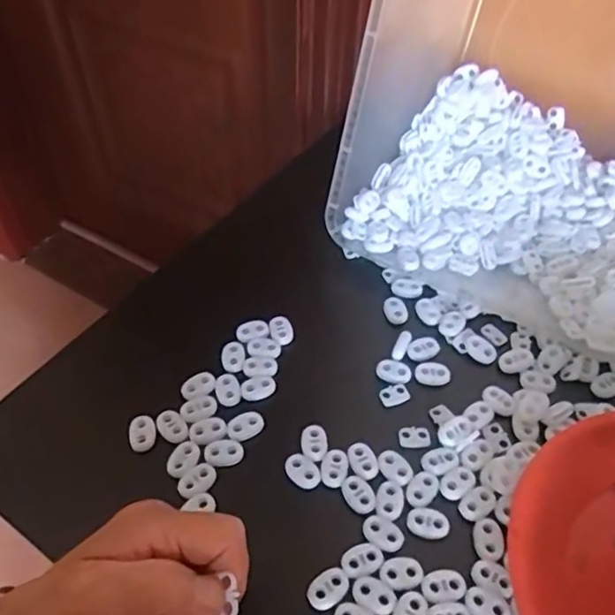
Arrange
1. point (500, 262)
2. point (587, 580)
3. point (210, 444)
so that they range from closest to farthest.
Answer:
point (587, 580)
point (210, 444)
point (500, 262)

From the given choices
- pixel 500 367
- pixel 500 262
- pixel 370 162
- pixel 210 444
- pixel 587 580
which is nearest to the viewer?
pixel 587 580

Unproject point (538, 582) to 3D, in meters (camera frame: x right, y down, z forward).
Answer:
(0.119, 0.142, 0.306)

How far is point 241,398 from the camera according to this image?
1.240ft

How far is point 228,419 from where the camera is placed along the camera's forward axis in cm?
36.8

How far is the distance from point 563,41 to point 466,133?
0.095m

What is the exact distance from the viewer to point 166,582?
0.776 feet

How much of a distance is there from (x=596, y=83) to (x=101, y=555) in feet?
1.525

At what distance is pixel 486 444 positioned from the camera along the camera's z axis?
0.358 meters

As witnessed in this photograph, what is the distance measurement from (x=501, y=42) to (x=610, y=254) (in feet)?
0.603

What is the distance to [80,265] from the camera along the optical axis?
170.0 centimetres

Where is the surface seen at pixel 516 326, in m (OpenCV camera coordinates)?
(0.148, 0.013, 0.419)

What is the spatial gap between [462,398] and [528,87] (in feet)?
0.848

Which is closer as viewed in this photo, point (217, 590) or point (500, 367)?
point (217, 590)

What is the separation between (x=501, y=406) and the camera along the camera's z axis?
376 mm

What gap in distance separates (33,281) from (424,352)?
4.882 feet

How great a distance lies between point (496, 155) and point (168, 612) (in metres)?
0.390

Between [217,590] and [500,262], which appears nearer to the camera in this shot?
[217,590]

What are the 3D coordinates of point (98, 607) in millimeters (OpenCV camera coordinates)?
(-81, 116, 229)

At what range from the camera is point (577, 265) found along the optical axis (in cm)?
42.4

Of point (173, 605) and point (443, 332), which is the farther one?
point (443, 332)

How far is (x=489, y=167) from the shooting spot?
1.500 ft

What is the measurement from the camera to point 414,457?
355mm
